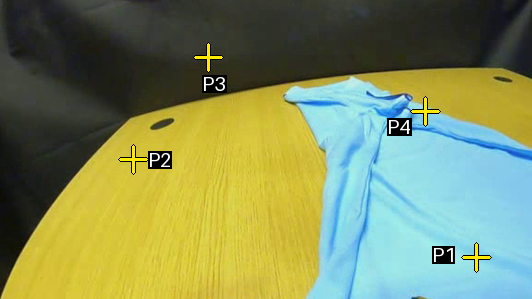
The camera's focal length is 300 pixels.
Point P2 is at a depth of 46 centimeters.
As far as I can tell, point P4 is 39 centimeters from the camera.
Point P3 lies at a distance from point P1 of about 67 centimeters.
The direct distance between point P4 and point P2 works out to 47 centimeters.
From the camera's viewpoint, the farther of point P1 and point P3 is point P3.
